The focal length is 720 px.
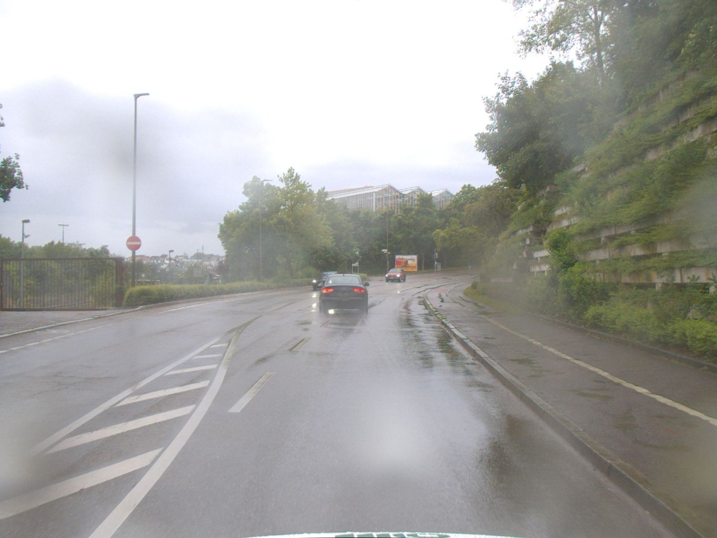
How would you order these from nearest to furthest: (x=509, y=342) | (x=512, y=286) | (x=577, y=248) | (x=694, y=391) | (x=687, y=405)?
(x=687, y=405) → (x=694, y=391) → (x=509, y=342) → (x=577, y=248) → (x=512, y=286)

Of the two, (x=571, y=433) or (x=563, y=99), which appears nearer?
(x=571, y=433)

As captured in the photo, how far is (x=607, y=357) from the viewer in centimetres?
1139

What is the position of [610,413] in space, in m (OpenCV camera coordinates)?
(2.45, 1.34, 7.06)

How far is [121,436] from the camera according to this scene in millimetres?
6329

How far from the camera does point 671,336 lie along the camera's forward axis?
12.0 metres

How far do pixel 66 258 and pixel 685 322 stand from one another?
26.1 m

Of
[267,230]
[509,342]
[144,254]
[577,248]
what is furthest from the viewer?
[267,230]

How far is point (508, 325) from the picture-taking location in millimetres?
17917

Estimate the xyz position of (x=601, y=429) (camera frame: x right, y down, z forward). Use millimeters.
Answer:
(2133, 1346, 6378)

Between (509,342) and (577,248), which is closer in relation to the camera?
(509,342)

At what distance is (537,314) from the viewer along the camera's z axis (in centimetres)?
2130

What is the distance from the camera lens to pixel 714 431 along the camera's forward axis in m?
6.21

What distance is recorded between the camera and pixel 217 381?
30.3 ft

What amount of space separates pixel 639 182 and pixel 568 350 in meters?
6.73

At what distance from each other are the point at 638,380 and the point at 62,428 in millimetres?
6596

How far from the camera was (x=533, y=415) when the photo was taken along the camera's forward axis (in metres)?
7.53

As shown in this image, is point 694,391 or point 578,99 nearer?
point 694,391

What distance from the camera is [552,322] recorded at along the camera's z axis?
61.6ft

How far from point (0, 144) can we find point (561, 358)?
15174mm

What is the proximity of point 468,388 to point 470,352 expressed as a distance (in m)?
4.08

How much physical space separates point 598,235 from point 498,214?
3410 centimetres

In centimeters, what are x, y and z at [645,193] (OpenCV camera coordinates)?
(606, -151, 1529)
